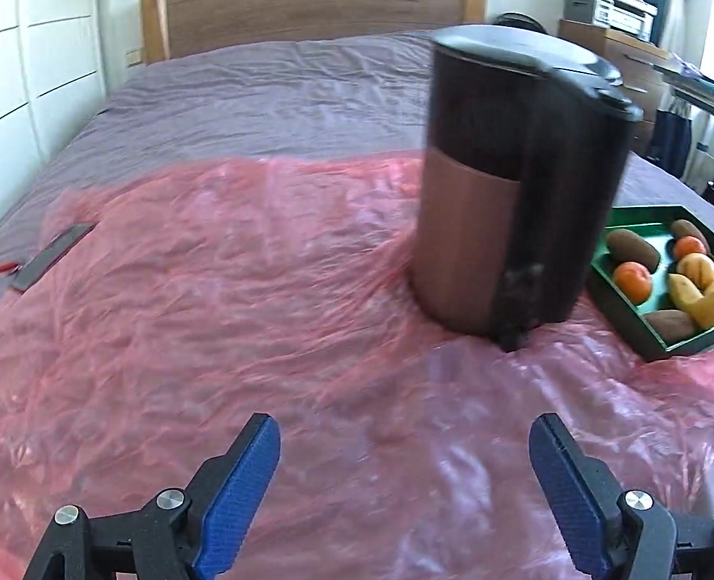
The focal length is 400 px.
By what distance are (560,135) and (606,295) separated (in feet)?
0.71

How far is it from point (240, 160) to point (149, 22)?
1.50m

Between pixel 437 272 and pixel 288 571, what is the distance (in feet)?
0.80

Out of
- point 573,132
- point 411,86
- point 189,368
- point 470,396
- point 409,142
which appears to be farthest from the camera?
point 411,86

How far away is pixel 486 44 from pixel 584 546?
23.9 centimetres

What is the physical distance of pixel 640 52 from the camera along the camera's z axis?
124.3 cm

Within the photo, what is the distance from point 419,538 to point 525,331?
197 mm

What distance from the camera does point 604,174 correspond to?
0.15m

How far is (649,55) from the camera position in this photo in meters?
1.25

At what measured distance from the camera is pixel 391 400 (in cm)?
25.5

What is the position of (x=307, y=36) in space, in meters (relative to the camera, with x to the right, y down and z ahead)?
(-0.244, -1.110, 1.463)

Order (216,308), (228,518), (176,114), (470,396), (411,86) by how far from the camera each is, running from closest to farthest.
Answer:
(228,518), (470,396), (216,308), (176,114), (411,86)

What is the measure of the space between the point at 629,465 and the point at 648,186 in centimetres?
57.5

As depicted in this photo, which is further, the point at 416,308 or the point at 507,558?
the point at 416,308

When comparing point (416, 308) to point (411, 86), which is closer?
point (416, 308)

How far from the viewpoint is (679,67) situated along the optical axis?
1003 mm

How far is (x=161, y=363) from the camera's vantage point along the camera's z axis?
11.22 inches

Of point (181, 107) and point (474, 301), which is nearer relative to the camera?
point (474, 301)

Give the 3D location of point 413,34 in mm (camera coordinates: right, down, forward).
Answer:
(197, -1032, 1332)

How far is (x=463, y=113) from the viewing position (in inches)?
8.42

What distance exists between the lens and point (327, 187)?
1.568ft

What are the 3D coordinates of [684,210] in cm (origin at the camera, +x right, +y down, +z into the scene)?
(49.4, -13.4, 43.8)

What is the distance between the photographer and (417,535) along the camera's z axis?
18.5 cm
